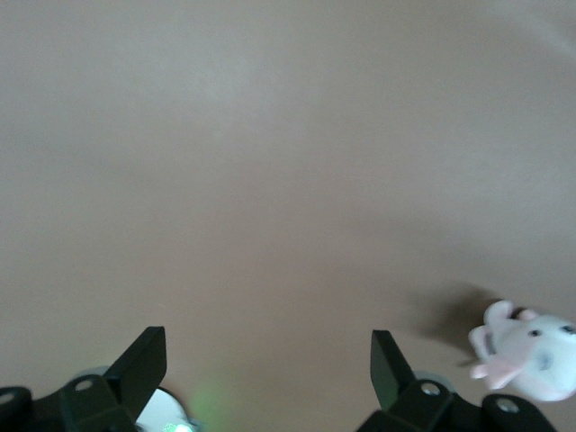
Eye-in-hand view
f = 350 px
point 337,201 depth estimate (meters)	0.59
point 412,346 z-depth (meters)	0.63
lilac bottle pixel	not in this picture
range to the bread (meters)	can't see any bread
sensor-to-puppy distance (meters)	0.50
